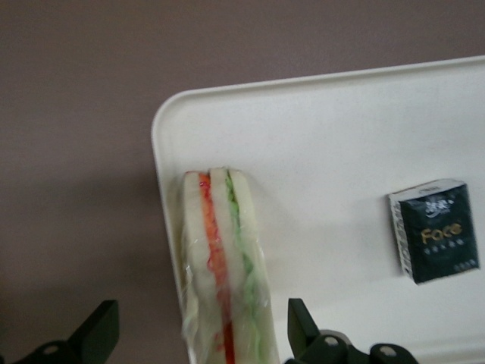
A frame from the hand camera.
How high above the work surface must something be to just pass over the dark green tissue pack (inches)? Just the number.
1.1

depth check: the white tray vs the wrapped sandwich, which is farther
white tray

